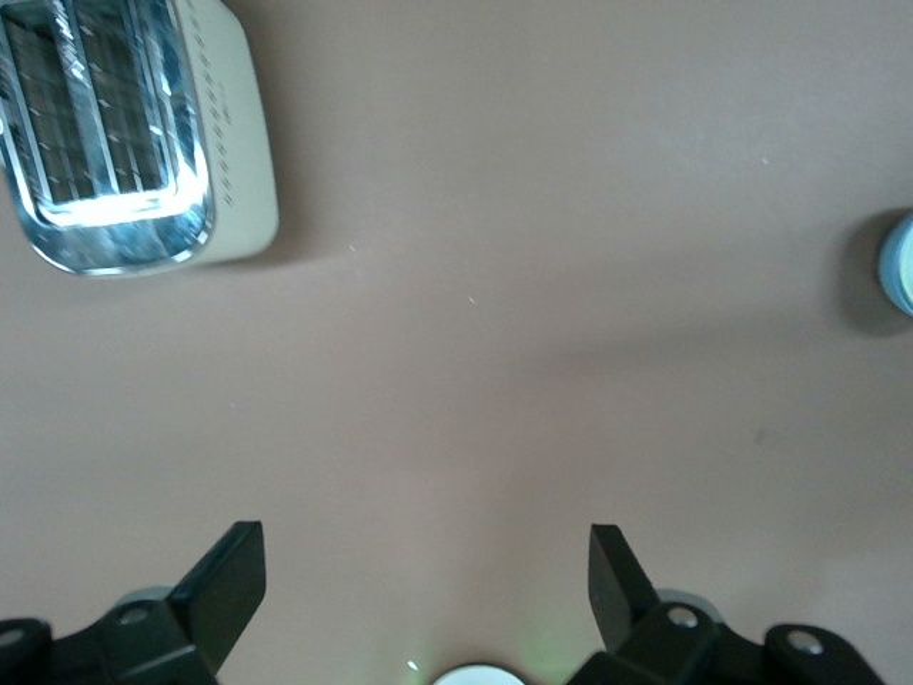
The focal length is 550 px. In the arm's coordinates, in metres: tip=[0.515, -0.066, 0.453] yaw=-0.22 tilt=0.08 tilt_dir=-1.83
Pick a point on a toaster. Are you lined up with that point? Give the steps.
Toaster: at (137, 160)
Where the gripper would land: (452, 334)
Gap right in the picture ≈ -0.237 m
Gap up in the picture ≈ 0.165 m
Picture right, in the arm's axes = (cos(yaw), sin(yaw)) = (cos(-0.22), sin(-0.22)) = (0.976, -0.218)
Picture up, in the arm's axes = (-sin(yaw), cos(yaw)) = (0.218, 0.976)
Move = gap right · picture right + gap up · picture up = -0.237 · (0.976, -0.218) + 0.165 · (0.218, 0.976) = (-0.195, 0.213) m
Goal = tip + move = (0.515, -0.066) + (-0.195, 0.213) = (0.320, 0.147) m
Length of the move = √((-0.195)² + 0.213²) = 0.289 m
Lined up (within 0.02 m)? 0.289 ≥ 0.02, so no
